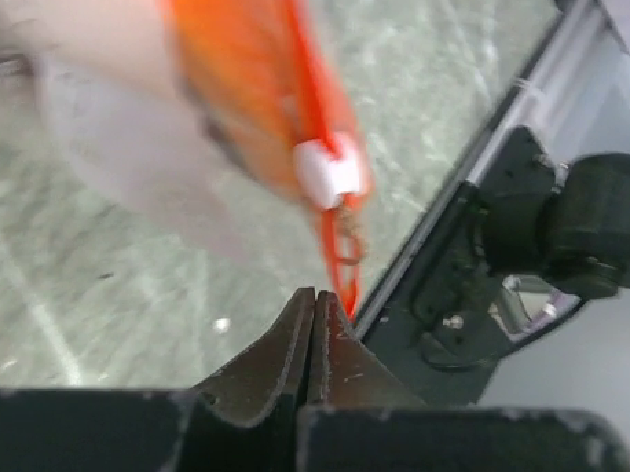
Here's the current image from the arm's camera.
1. What distance separates the point at column 385, row 120 from the camera?
1: 235 mm
2: 142 mm
3: 388 mm
4: 86 mm
3
2. distance from camera to the point at column 70, row 325?
1: 148 mm
2: 79 mm
3: 278 mm
3
3. From the camera, how far is the point at column 248, row 363?
1: 201 mm
2: 92 mm
2
4. Find the depth of the point at column 139, row 295.
1: 296 mm
2: 185 mm
1
5. Tell which is farther away: the point at column 502, row 390 or the point at column 288, row 392.
1: the point at column 502, row 390
2: the point at column 288, row 392
1
6. Give the depth of the point at column 431, row 222 relative to the camera.
1: 609 mm
2: 409 mm
3: 906 mm
2
7. Can you estimate how far the point at column 139, row 295 is from the point at column 431, row 222?
1: 220 mm
2: 410 mm
3: 118 mm
4: 765 mm
1
